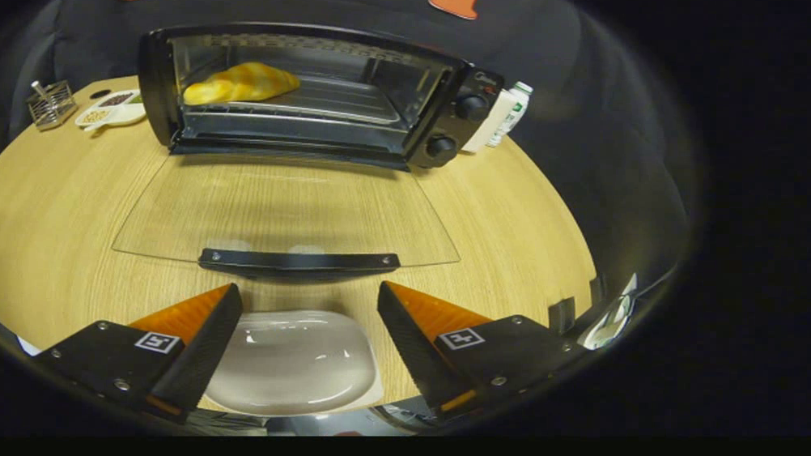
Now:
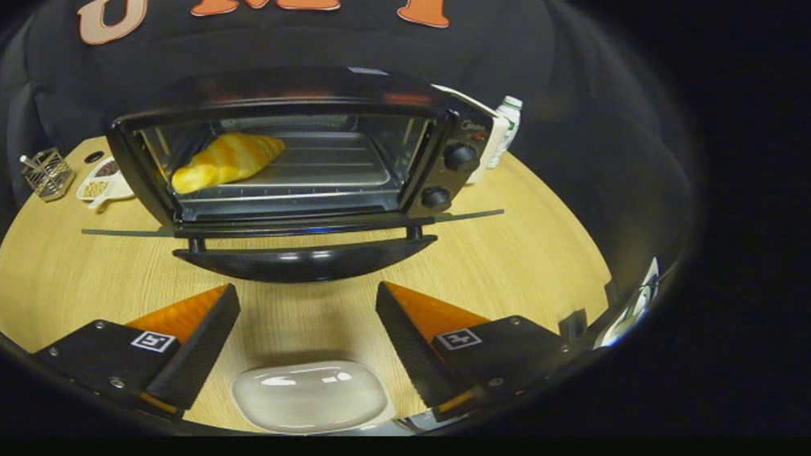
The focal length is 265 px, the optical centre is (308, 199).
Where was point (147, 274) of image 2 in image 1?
[126, 195]
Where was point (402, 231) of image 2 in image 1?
[404, 175]
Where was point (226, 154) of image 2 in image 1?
[245, 75]
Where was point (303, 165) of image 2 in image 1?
[315, 101]
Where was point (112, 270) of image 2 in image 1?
[96, 188]
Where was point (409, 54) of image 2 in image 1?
[430, 35]
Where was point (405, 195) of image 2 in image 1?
[411, 140]
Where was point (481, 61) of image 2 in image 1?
[499, 55]
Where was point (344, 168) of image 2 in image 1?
[355, 109]
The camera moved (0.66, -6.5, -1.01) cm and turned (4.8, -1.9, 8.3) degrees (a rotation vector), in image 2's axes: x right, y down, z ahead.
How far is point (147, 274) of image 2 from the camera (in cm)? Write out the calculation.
In image 1: (126, 195)
Lens distortion: too large to triangulate
Depth by eye ≈ 27.3 cm
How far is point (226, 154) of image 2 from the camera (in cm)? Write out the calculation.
In image 1: (245, 75)
Lens distortion: too large to triangulate
Depth by eye ≈ 28.7 cm
